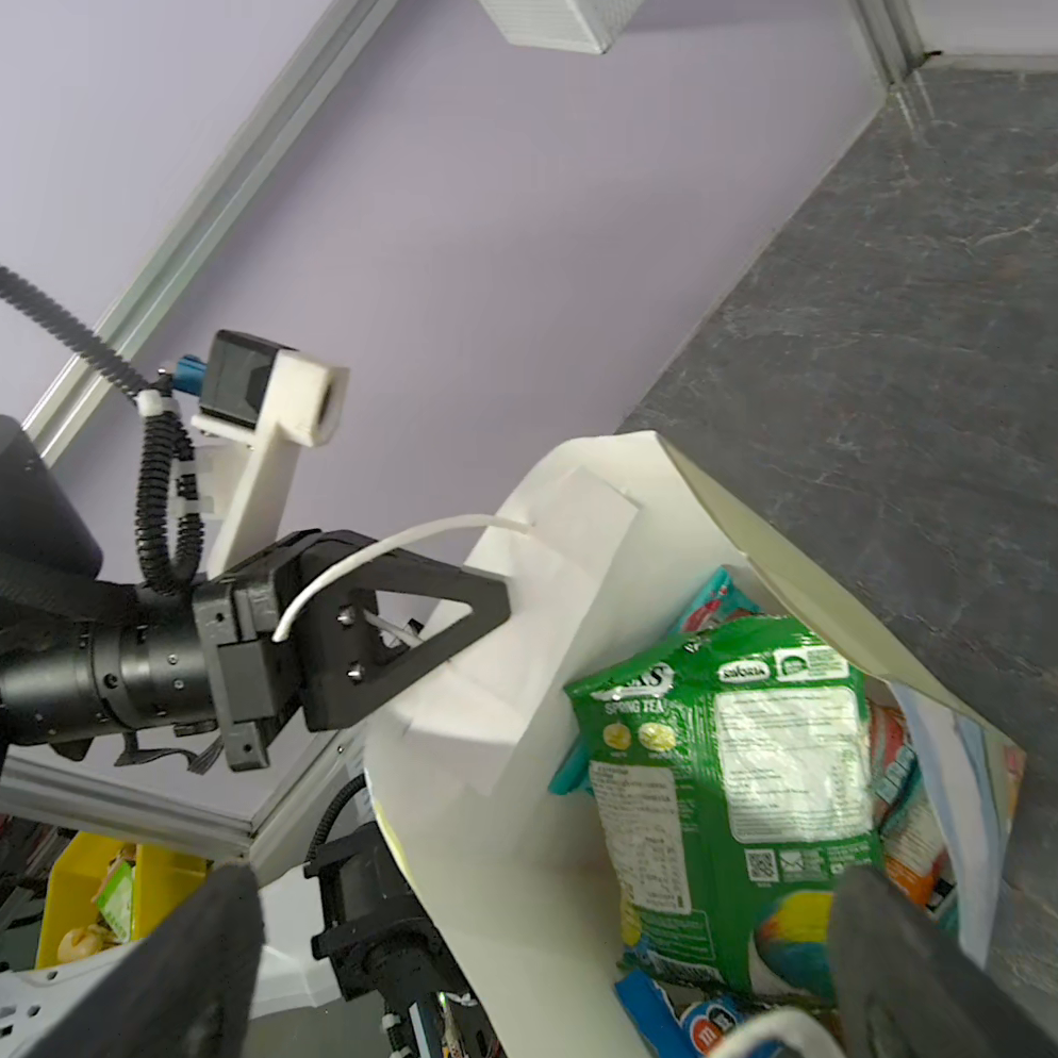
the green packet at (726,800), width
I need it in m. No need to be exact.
Approximately 0.12 metres
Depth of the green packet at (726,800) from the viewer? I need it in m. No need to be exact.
Approximately 0.31 metres
